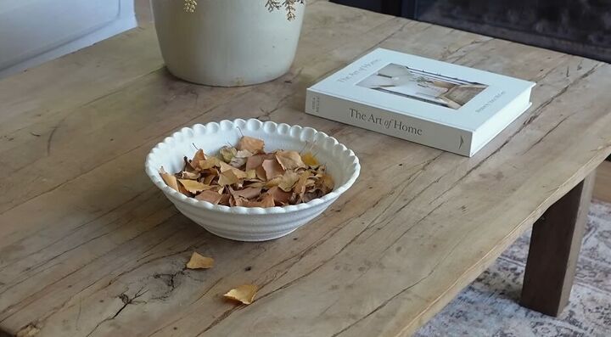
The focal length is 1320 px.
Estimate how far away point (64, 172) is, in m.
1.69
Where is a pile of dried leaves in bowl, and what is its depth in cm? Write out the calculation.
Position in the image: (251, 176)
Opposite edges: (159, 173), (333, 180)
Size in pixels = √((333 - 159)² + (180 - 173)²) = 174 px
Physical size ≈ 21.1 cm
Depth = focal length · physical size / size in pixels = 1320 · 21.1 / 174 = 160.1 cm
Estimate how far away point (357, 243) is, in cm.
156.1
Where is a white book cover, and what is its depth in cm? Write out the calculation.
Position in the image: (421, 99)
Opposite edges: (307, 89), (524, 109)
Size in pixels = √((524 - 307)² + (109 - 89)²) = 218 px
Physical size ≈ 30.5 cm
Depth = focal length · physical size / size in pixels = 1320 · 30.5 / 218 = 184.7 cm
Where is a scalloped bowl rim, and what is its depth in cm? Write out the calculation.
Position in the image: (248, 210)
Opposite edges: (146, 172), (355, 179)
Size in pixels = √((355 - 146)² + (179 - 172)²) = 209 px
Physical size ≈ 24.1 cm
Depth = focal length · physical size / size in pixels = 1320 · 24.1 / 209 = 152.2 cm
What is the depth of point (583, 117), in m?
1.87
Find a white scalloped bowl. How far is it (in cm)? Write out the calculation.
Position in the image: (252, 216)
Opposite edges: (147, 173), (355, 178)
Size in pixels = √((355 - 147)² + (178 - 173)²) = 208 px
Physical size ≈ 25.5 cm
Depth = focal length · physical size / size in pixels = 1320 · 25.5 / 208 = 161.8 cm
